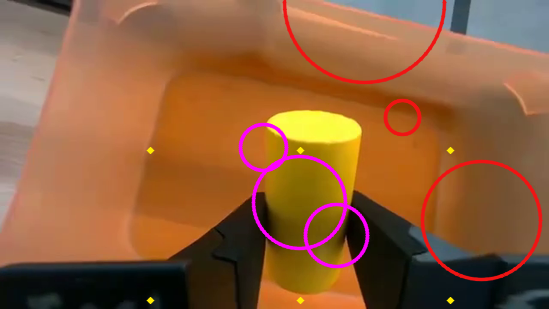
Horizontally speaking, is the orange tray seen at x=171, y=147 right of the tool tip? no
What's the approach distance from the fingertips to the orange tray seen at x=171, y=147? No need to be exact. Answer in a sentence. Along the gripper's pointing direction, the orange tray seen at x=171, y=147 lies ahead of the fingertips by 0.05 metres.
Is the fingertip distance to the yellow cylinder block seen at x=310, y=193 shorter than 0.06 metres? yes
